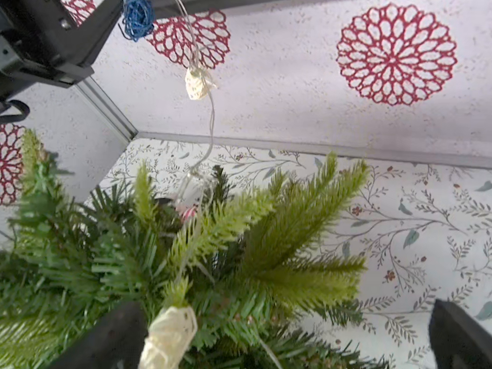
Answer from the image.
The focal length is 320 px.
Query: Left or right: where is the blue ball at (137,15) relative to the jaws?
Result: Left.
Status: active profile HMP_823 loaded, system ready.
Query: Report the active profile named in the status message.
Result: The active profile is HMP_823.
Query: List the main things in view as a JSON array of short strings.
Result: ["artificial evergreen branches", "blue woven ball", "cream woven ornaments", "thin cord", "black metal arm", "white panel with red circular patterns", "white surface with leafy print"]
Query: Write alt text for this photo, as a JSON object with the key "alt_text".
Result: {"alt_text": "Green artificial evergreen branches with a string of woven ornaments, in front of a white panel with red lacy circles and a leaf-patterned surface."}
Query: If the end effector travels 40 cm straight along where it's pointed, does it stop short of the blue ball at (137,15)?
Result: No.
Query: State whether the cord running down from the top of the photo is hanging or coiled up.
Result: Hanging down
